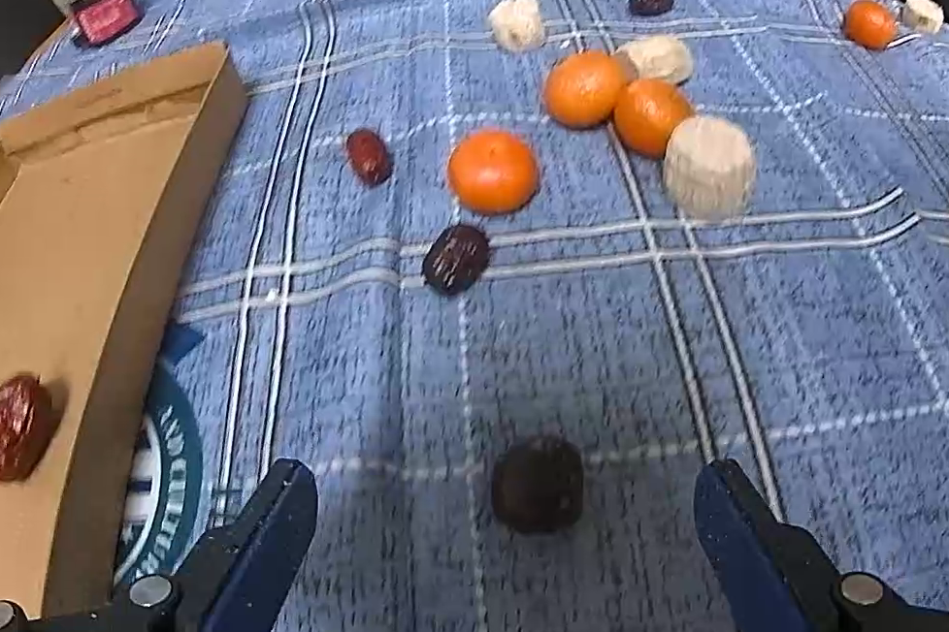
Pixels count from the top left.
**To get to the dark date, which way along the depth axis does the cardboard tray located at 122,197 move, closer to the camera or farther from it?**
closer

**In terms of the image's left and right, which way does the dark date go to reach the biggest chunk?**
right

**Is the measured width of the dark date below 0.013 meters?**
no

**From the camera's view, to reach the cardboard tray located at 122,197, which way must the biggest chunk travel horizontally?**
left

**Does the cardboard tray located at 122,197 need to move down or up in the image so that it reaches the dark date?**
down

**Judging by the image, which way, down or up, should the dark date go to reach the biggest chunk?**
up

